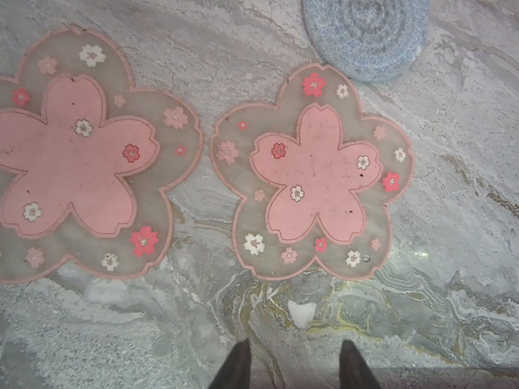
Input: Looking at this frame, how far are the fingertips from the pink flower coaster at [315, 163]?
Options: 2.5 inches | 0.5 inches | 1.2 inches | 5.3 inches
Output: 5.3 inches
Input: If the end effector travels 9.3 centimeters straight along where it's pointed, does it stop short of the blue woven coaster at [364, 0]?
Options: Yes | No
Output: Yes
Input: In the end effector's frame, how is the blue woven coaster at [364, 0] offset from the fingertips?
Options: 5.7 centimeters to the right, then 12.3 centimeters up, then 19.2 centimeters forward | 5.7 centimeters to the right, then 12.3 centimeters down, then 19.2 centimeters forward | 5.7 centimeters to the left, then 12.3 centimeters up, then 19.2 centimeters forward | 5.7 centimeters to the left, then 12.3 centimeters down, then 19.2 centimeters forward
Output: 5.7 centimeters to the right, then 12.3 centimeters up, then 19.2 centimeters forward
